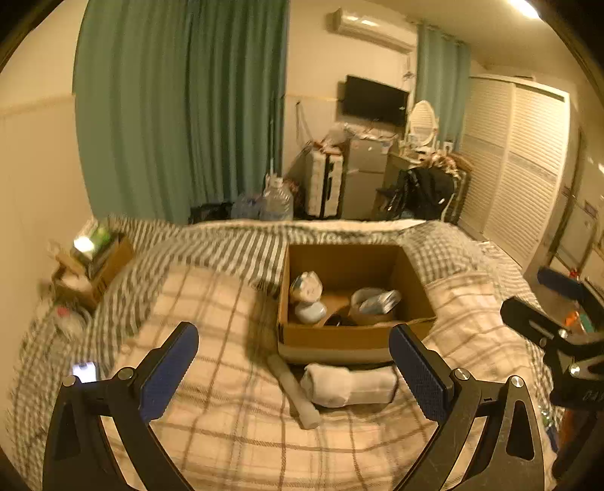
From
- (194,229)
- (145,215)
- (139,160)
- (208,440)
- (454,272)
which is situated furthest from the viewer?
(145,215)

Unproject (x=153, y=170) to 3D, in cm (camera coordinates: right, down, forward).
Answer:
(-89.3, -56.6, 121.8)

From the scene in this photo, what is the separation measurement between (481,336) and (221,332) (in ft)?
1.372

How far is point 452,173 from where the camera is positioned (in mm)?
1258

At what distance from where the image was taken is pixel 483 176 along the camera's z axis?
1.869 m

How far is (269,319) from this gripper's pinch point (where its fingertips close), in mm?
251

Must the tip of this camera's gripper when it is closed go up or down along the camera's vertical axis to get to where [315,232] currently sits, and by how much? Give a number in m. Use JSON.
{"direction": "up", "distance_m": 0.103}

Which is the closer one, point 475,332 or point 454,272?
point 475,332

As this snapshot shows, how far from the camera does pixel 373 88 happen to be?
1.739 meters

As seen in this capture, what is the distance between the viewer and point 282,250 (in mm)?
520

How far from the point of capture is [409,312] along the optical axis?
0.342 meters

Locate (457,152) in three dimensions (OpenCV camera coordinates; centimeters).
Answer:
(206.2, -133.7, 214.8)

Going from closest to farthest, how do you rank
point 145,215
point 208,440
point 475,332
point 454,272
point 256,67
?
point 208,440, point 475,332, point 454,272, point 145,215, point 256,67

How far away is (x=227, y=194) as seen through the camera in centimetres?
229.4

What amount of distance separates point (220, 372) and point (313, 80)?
7.776 feet

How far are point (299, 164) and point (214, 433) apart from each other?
2.326 m

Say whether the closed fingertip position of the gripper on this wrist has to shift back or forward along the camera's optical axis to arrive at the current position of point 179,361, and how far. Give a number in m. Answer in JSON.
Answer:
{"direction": "back", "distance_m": 0.046}

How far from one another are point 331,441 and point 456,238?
0.549 metres

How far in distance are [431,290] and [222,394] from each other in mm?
412

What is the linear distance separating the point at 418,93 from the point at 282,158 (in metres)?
1.732

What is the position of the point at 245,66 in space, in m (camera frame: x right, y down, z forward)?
(-0.440, -1.771, 1.563)

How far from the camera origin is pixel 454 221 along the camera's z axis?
233.5cm

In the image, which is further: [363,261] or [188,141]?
[188,141]

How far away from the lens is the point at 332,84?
1.757 m

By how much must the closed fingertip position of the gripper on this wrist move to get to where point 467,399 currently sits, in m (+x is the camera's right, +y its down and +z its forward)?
(0.057, 0.011, -0.082)

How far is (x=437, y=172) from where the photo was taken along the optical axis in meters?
1.268
